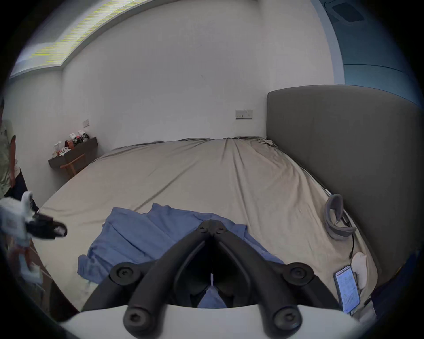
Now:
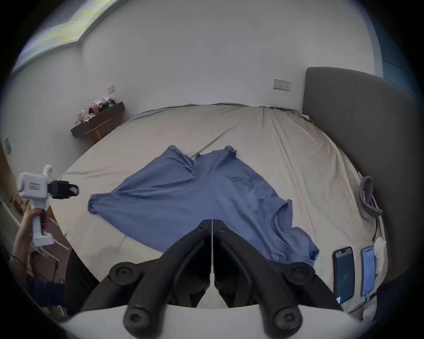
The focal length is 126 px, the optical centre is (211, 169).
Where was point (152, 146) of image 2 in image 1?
[117, 188]
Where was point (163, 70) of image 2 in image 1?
[132, 107]
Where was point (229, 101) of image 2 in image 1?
[194, 136]
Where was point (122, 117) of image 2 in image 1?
[96, 153]
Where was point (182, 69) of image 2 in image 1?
[150, 106]
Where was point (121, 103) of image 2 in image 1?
[95, 138]
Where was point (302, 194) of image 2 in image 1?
[254, 231]
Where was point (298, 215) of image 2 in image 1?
hidden
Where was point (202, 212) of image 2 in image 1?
[154, 255]
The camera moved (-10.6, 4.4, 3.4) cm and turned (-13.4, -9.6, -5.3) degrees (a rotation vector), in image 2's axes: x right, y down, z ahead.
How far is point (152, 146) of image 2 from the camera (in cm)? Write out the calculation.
In image 1: (117, 188)
Lens distortion: too large to triangulate
Depth ≈ 61.7 cm
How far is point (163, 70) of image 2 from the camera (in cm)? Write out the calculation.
In image 1: (132, 107)
Lens distortion: too large to triangulate
Depth ≈ 101.7 cm
